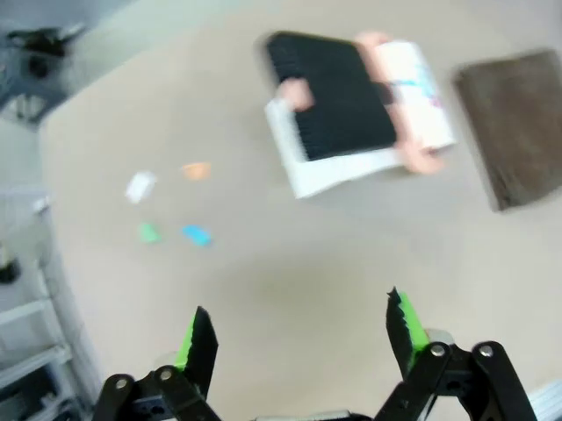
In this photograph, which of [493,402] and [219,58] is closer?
[493,402]

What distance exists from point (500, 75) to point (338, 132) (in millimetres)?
257

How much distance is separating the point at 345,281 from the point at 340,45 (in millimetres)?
220

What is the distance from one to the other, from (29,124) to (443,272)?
198.4cm

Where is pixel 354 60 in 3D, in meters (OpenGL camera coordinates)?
(0.046, 0.114, -0.194)

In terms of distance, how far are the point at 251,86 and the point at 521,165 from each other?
30.3cm

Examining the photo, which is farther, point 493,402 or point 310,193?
point 310,193

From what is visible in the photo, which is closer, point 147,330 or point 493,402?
point 493,402

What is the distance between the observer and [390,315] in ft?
0.427

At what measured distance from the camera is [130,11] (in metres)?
1.223

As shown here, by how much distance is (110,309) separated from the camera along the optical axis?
357 millimetres

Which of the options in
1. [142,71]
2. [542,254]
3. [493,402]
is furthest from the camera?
[142,71]

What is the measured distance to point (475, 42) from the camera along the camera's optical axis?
274 millimetres

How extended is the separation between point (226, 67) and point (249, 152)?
0.105 metres

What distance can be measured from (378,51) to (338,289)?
231mm

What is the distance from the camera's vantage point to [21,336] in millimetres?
1177

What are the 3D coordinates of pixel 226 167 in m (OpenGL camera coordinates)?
(-0.063, 0.062, -0.325)

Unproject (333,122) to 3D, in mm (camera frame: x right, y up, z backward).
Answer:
(26, 58, -168)

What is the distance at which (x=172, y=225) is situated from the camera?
338 millimetres

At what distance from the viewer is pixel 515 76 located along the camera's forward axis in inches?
10.39

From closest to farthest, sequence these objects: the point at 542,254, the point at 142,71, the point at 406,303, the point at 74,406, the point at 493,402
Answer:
1. the point at 493,402
2. the point at 406,303
3. the point at 542,254
4. the point at 142,71
5. the point at 74,406

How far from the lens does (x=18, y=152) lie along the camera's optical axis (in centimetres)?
129.5

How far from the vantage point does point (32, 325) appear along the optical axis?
1.252 metres
